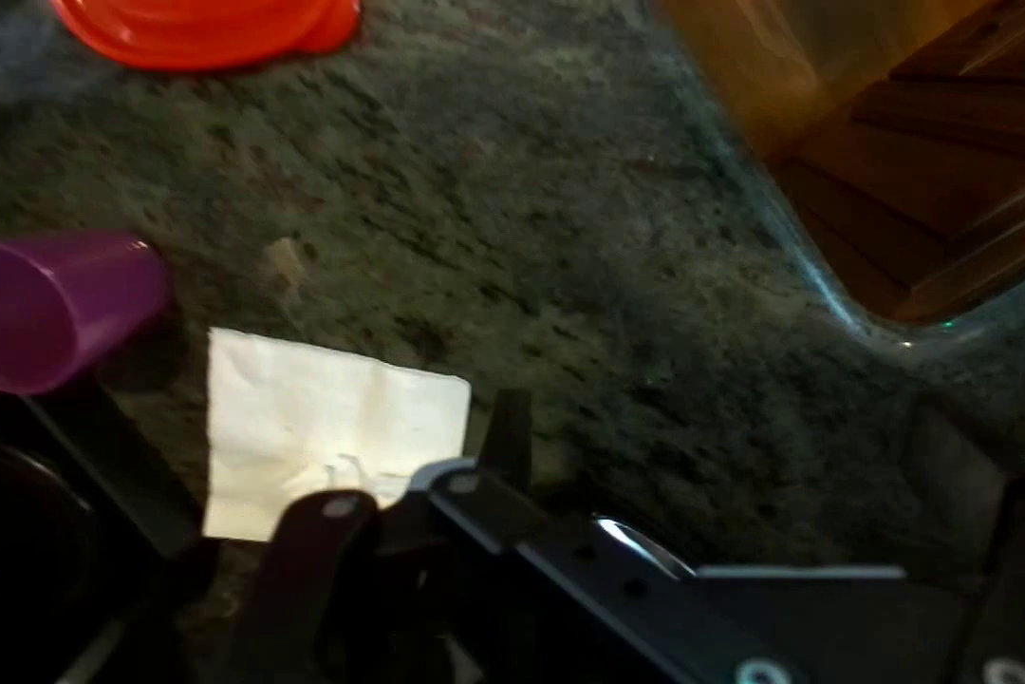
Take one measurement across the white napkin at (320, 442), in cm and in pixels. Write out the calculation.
Physical span ≈ 15.8 cm
Endpoints: (207, 432), (459, 456)
Apparent span = √((459 − 207)² + (456 − 432)²) = 253 px
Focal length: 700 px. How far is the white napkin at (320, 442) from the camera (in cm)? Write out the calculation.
Distance from the camera = focal length × physical span / apparent span = 700 × 15.8 / 253 = 43.7 cm
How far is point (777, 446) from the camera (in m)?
0.421
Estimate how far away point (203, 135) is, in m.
0.379
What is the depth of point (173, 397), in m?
0.439
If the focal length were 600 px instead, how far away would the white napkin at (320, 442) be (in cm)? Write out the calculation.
Distance from the camera = focal length × physical span / apparent span = 600 × 15.8 / 253 = 37.5 cm
